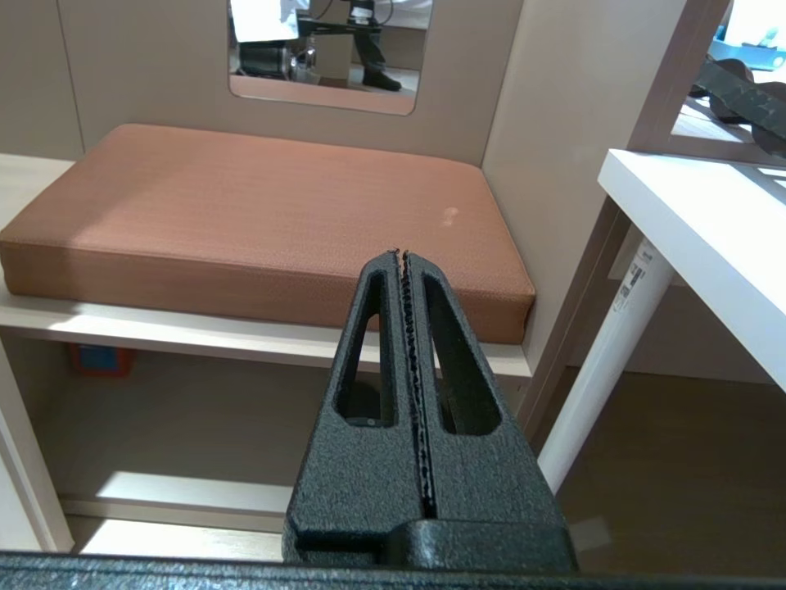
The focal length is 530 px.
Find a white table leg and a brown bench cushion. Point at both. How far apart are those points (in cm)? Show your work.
White table leg: pixel (646, 281), depth ≈ 49.4 cm
Brown bench cushion: pixel (199, 222), depth ≈ 70.4 cm
Offset in the image plane ≈ 49.0 cm
Depth offset = 70.4 − 49.4 = 21.0 cm
Distance = √(offset in the image plane² + depth offset²) = √(49.0² + 21.0²) = 53.3 cm
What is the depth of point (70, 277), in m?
0.663
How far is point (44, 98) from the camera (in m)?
0.957
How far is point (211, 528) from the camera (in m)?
0.906
